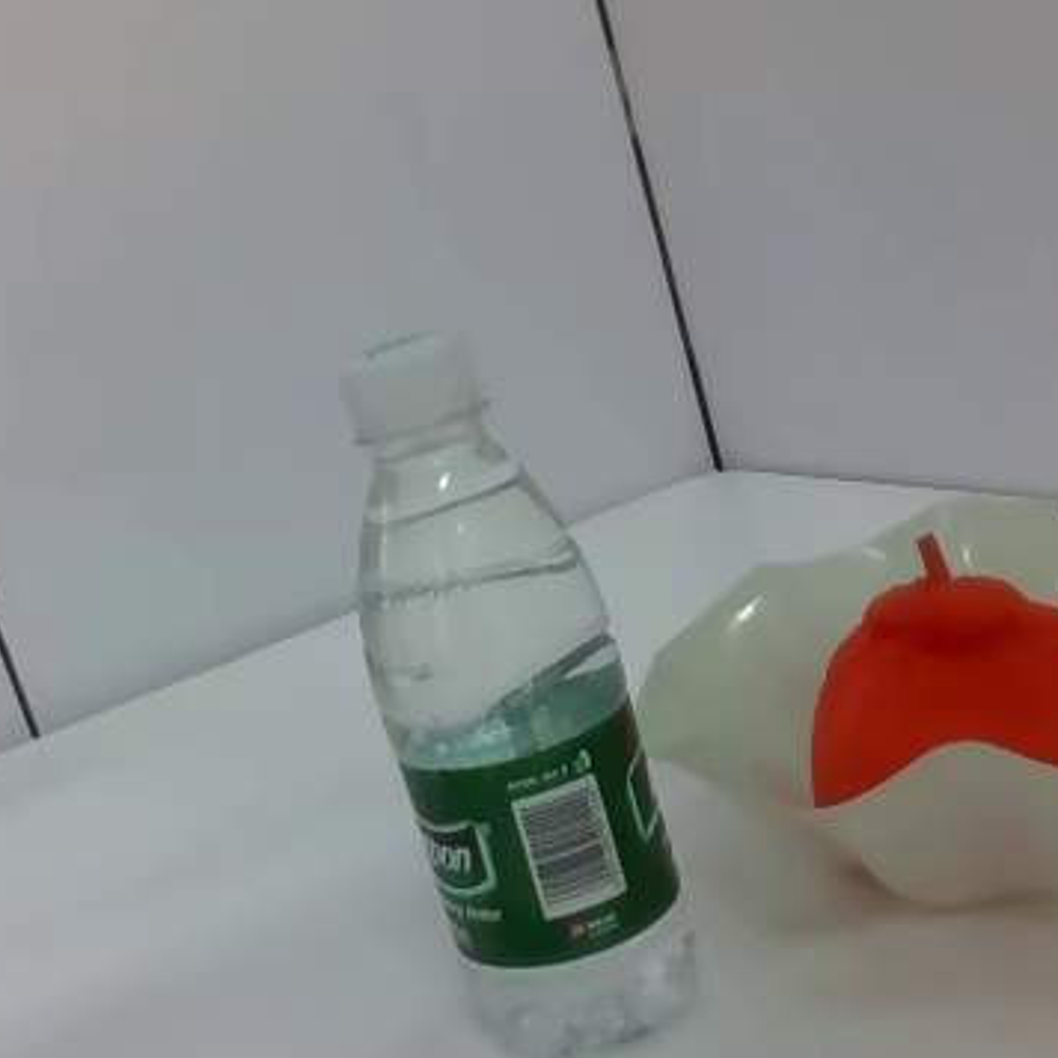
Operator: is the bottle over 0.07 metres wide
(yes/no)
Robot: no
Operator: What is the length of the bottle at its widest or tallest, whichever is longer?
Robot: I make the bottle about 0.177 metres.
Operator: In this picture, how far from the camera is the bottle?
Robot: Looks like 0.416 metres.
